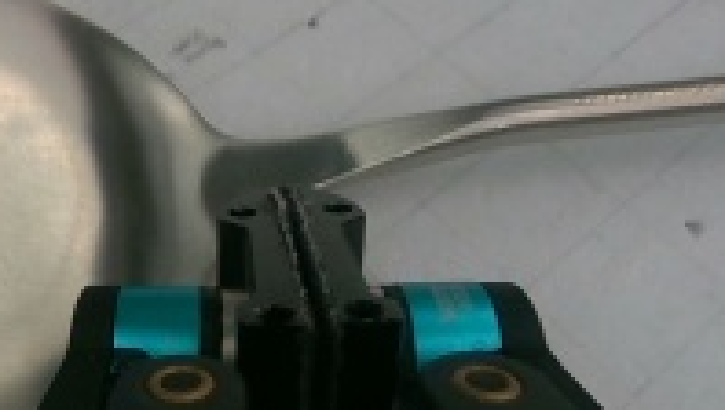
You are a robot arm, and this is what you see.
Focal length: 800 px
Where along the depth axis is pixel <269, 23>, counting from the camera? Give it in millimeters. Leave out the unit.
141

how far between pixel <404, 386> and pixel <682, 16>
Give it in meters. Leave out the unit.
0.106

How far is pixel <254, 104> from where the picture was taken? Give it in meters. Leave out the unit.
0.131

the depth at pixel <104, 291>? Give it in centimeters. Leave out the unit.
8.0

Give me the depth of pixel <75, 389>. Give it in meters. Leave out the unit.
0.070

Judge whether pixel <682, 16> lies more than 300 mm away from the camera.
No.

